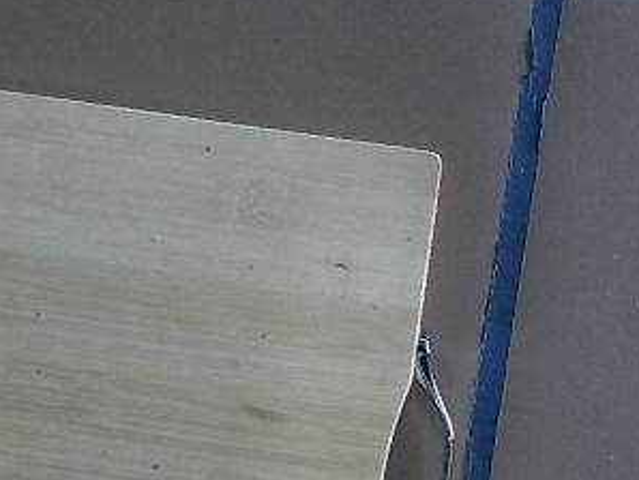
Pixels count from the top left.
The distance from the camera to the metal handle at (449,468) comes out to 0.357 metres.
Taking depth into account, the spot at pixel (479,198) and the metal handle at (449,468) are 0.100 metres apart.
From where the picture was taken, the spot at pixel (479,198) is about 0.361 metres away.
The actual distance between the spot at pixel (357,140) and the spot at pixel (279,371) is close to 0.089 metres.
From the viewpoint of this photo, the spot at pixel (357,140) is 0.364 metres away.
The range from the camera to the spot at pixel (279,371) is 0.352 metres.
